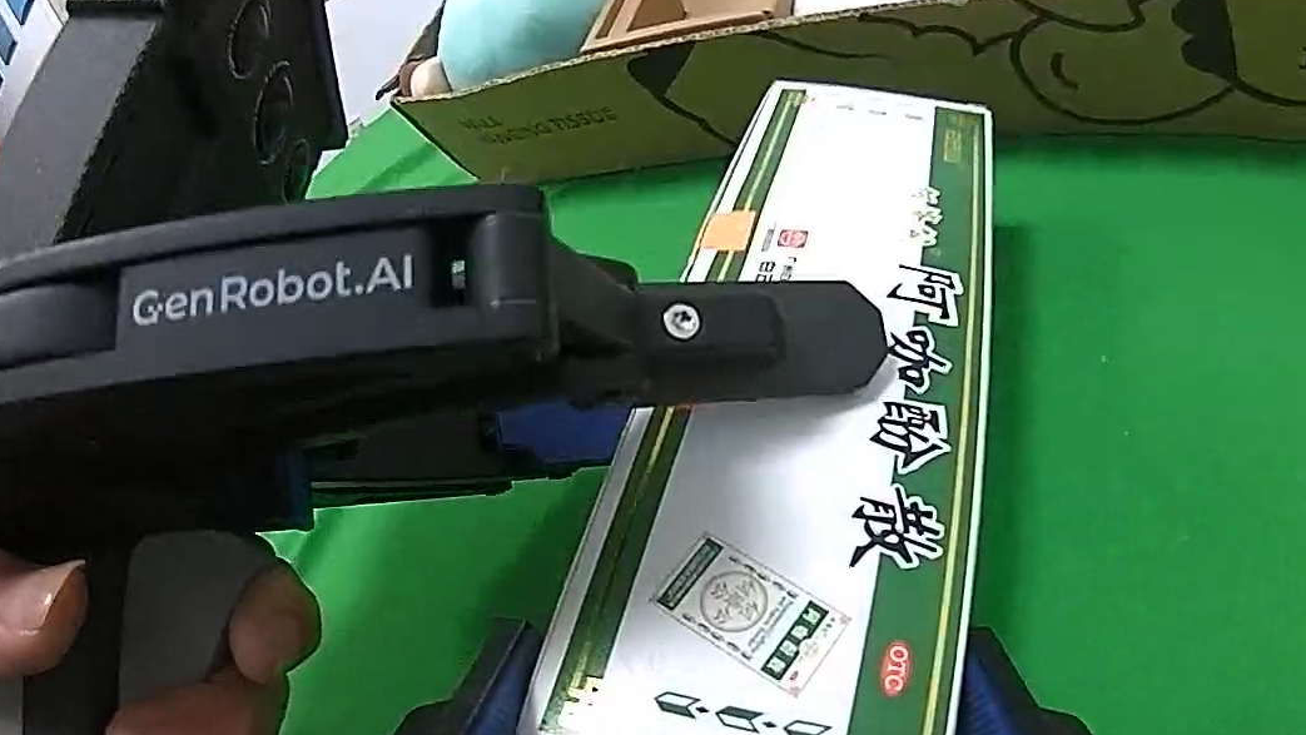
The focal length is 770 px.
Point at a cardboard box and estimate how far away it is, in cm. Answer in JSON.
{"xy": [753, 651], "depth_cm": 10.2}
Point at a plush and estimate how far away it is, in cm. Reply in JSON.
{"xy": [524, 1], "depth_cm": 25.6}
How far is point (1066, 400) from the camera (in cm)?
16.8
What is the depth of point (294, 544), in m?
0.236
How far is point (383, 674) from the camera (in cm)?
18.7
